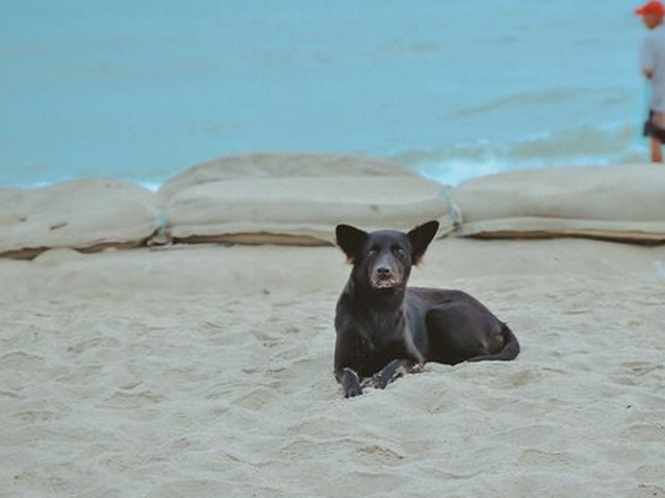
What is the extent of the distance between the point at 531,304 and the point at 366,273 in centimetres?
200

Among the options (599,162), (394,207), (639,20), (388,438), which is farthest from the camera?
(639,20)

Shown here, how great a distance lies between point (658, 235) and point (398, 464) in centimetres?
465

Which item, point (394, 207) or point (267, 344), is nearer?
point (267, 344)

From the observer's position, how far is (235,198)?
8.63 metres

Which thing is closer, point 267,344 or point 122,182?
point 267,344

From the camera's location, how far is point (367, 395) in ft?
16.8

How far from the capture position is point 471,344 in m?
5.84

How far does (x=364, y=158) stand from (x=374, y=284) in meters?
4.41

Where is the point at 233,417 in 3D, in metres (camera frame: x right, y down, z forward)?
(-0.37, 0.63, 5.02)

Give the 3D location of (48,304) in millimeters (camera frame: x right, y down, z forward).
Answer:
(-1671, 327, 7894)

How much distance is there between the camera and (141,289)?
8253mm

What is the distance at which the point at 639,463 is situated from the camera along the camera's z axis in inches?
162

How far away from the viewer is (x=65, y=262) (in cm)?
858

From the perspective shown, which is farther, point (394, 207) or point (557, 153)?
point (557, 153)

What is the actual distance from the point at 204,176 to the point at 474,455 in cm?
552

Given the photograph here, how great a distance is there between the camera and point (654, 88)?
10549 mm

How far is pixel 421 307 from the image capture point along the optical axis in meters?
6.05

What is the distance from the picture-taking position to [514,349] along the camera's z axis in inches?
229

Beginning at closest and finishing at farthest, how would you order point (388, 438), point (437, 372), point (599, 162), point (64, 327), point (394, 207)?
point (388, 438) < point (437, 372) < point (64, 327) < point (394, 207) < point (599, 162)

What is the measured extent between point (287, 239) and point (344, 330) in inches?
118

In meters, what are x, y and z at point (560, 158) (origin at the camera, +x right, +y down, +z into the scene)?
(3.10, -1.24, 17.89)

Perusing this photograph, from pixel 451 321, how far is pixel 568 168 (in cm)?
334
